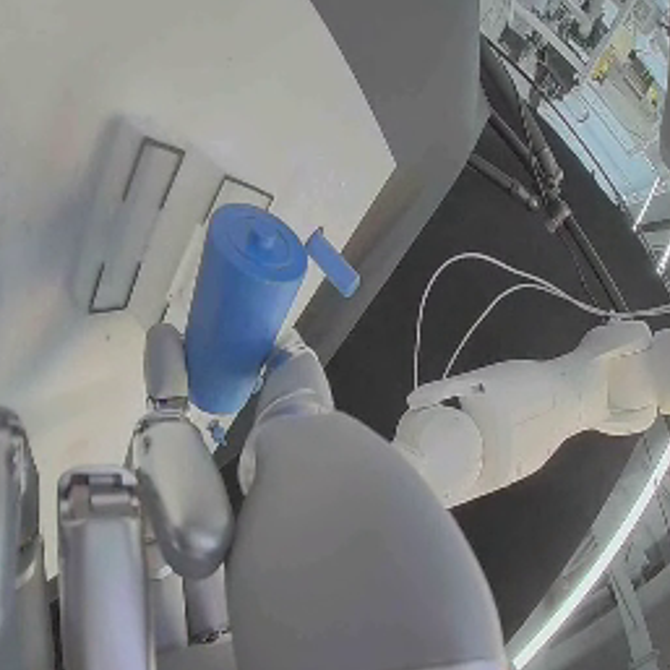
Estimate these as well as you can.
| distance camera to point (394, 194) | 0.39 m. |
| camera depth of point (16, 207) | 0.07 m. |
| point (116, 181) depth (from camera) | 0.10 m. |
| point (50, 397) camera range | 0.12 m. |
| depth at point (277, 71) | 0.14 m. |
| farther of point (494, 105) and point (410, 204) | Point (494, 105). |
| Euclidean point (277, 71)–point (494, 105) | 0.70 m. |
